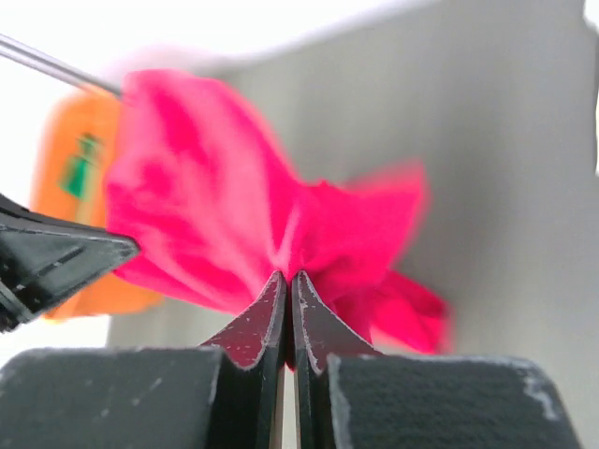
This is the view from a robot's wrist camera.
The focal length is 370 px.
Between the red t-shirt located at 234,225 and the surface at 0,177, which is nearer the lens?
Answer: Pretty sure it's the red t-shirt located at 234,225.
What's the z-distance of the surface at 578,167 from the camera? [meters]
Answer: That's 0.314 meters.
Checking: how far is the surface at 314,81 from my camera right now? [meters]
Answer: The depth is 0.516 meters.
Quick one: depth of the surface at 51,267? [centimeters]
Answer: 24.8 centimeters.
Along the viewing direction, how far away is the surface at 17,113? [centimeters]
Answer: Somewhere near 70.5 centimeters.
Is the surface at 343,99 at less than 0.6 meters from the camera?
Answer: Yep.
